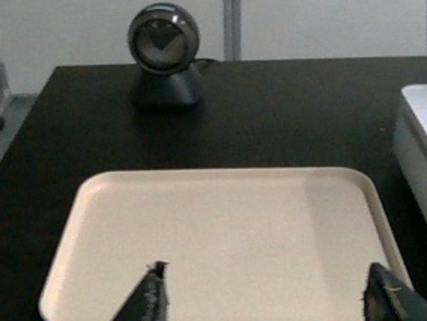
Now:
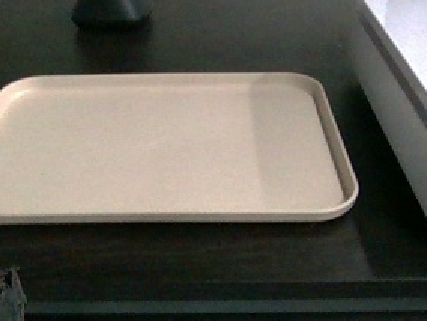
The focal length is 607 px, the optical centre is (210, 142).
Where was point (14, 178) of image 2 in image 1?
[106, 284]
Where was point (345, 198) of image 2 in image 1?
hidden
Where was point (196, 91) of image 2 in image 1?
[255, 184]
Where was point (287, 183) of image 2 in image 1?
[350, 289]
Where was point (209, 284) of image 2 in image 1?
out of view
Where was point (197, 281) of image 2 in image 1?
out of view
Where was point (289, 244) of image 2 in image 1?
out of view
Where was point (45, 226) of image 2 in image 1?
out of view
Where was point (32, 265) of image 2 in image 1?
out of view
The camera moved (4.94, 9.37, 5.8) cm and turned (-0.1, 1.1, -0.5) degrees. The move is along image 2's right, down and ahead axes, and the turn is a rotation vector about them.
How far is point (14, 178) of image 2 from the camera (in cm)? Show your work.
Match in image 1: (106, 284)
Lens distortion: small
With the camera's turn undone = (106, 284) rotated by (0.1, -1.1, 0.5) degrees = (93, 282)
Shift in y = 282 - 178 = 104 px
Pixels from centre = 282 - 142 = 140 px
Depth = (focal length * move down - pixels from centre * move ahead) / shift = (607 * 9.37 - 140 * 5.8) / 104 = (5687.59 - 812) / 104 = 4875.59 / 104 = 46.9 cm
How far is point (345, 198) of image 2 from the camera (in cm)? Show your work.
Match in image 1: hidden, so can't triangulate
Depth ≈ 43.1 cm
